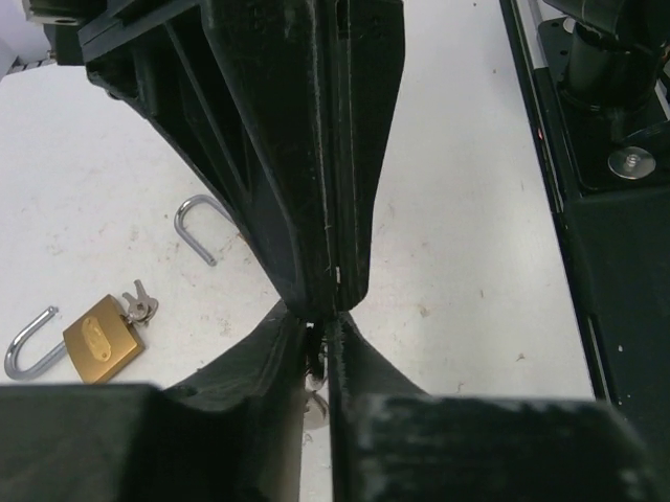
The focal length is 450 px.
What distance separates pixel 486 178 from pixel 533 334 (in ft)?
0.439

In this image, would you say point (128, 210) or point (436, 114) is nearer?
point (436, 114)

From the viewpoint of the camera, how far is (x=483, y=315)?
0.313m

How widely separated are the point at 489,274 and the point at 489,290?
0.040 ft

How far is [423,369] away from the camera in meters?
0.304

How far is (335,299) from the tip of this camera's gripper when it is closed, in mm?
28

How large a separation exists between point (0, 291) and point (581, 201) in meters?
0.536

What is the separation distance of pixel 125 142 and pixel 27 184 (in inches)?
5.07

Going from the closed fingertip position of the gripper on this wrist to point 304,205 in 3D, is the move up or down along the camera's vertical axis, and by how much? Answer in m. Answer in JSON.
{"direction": "up", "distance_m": 0.030}

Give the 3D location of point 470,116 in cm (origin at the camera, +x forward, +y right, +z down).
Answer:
(40.4, 12.1, -11.9)

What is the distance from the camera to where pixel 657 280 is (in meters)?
0.293

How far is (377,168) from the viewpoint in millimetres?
122

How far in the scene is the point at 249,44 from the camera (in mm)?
92

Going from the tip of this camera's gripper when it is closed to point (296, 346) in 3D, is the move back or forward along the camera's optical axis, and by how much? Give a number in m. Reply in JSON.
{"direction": "back", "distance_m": 0.042}

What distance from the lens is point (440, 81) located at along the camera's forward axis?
1.430ft

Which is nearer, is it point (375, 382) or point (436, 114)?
point (375, 382)

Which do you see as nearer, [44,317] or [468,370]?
[468,370]

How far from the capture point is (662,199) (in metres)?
0.320

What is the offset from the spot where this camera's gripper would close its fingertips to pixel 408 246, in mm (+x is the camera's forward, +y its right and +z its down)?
(205, 64, -22)

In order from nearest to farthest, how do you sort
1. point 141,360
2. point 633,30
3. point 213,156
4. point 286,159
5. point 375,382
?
1. point 375,382
2. point 286,159
3. point 213,156
4. point 633,30
5. point 141,360

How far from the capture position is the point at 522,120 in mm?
387

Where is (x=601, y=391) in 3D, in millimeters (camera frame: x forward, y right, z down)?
(271, 161, 85)

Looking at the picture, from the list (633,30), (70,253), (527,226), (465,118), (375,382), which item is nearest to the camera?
(375,382)

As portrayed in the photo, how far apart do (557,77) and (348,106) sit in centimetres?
35.0

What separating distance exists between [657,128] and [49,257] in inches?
21.70

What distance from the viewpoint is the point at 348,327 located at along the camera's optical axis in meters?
0.114

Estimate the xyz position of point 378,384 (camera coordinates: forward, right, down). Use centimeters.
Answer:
(7.9, 0.8, 2.3)
